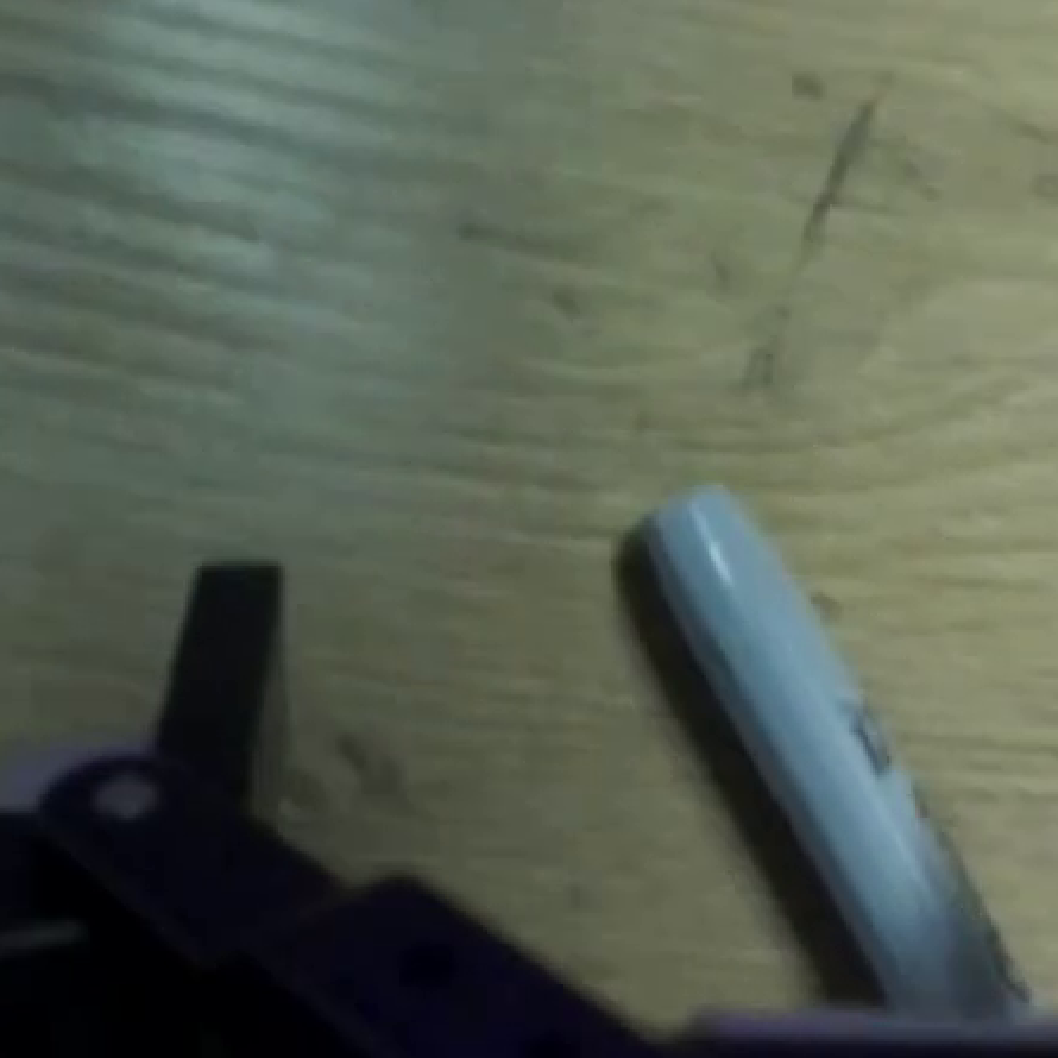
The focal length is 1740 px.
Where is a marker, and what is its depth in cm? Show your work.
Pixel: (790, 693)
Edge pixels: (777, 796), (884, 735)
Apparent size = √((884 − 777)² + (796 − 735)²) = 123 px
True size ≈ 1.4 cm
Depth = focal length × true size / apparent size = 1740 × 1.4 / 123 = 19.8 cm
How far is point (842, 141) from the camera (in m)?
0.229
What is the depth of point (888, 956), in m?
0.201
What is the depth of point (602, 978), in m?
0.207
